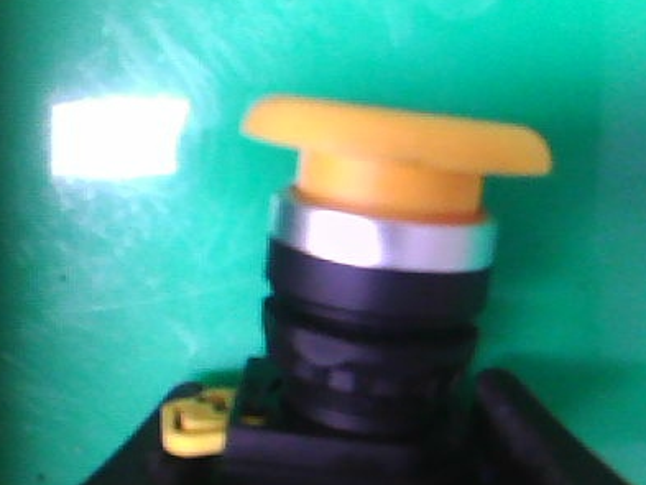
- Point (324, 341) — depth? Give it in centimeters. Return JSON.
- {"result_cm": 9.4}
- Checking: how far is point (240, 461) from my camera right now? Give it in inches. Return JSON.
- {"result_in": 3.8}
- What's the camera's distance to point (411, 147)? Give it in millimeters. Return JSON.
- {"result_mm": 90}
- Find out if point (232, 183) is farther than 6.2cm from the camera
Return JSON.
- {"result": true}
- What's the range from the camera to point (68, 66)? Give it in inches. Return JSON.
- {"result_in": 4.7}
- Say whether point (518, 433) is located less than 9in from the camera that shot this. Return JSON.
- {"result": true}
